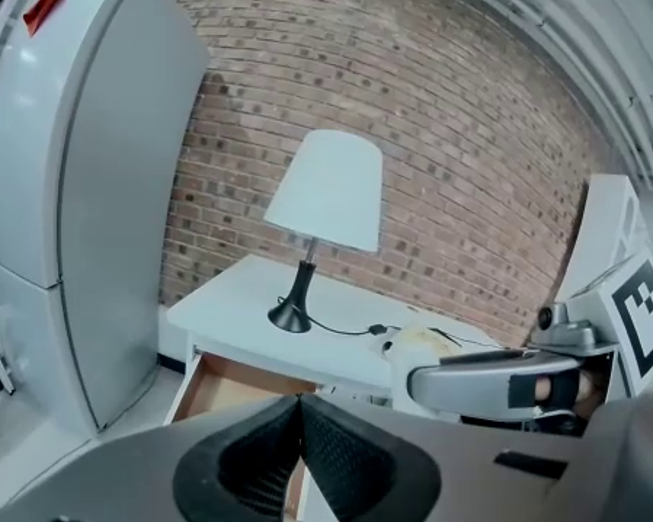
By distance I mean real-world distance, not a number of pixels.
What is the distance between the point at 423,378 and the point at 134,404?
1196mm

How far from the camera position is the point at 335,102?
2.699ft

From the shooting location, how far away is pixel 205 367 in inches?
17.79

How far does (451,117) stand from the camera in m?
0.878

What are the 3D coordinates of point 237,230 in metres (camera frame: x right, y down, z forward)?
(-0.373, -0.137, 0.888)

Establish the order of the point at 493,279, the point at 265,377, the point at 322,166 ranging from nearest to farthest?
the point at 322,166
the point at 265,377
the point at 493,279

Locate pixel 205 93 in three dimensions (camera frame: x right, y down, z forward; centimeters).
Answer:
(-47.6, -73.3, 74.5)

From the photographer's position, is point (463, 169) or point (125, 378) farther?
point (463, 169)

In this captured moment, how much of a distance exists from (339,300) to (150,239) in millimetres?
759

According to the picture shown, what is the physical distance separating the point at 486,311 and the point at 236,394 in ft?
4.327

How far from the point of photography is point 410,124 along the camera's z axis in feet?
2.860

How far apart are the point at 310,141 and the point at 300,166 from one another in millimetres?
47

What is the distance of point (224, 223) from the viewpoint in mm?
875

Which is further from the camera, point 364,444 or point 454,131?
point 454,131

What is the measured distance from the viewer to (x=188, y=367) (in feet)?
1.284

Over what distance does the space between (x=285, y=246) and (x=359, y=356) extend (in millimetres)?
614

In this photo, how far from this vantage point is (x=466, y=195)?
3.167 ft

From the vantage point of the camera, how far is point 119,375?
58.1 cm

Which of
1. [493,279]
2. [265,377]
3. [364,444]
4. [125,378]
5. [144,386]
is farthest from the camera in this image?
[493,279]

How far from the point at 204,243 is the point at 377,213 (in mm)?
799

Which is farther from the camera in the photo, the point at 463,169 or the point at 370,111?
the point at 463,169

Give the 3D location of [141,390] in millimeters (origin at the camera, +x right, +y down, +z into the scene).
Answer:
(-881, 613, 719)

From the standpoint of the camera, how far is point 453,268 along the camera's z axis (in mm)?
1036
